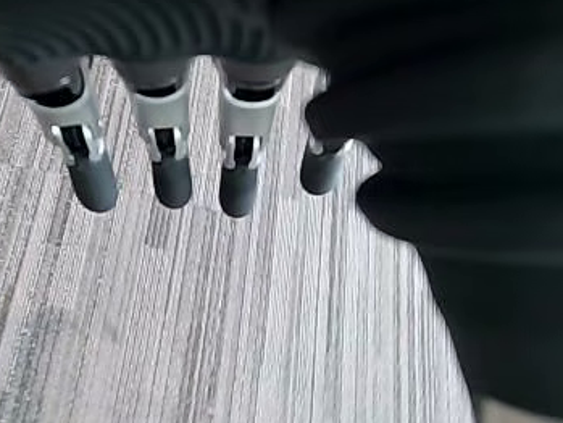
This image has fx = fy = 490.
Relative to the camera, the point at x=86, y=407 sits at a depth of 45.4 cm.
Of the two, the point at x=94, y=29 and the point at x=268, y=315, the farther is the point at x=268, y=315.
From the viewpoint of this photo, the point at x=215, y=15 is 7.3 cm away.
Of the point at x=326, y=312 and the point at x=65, y=326, the one farther from the camera is the point at x=326, y=312.
The depth of the point at x=176, y=23 is 7.5 cm.
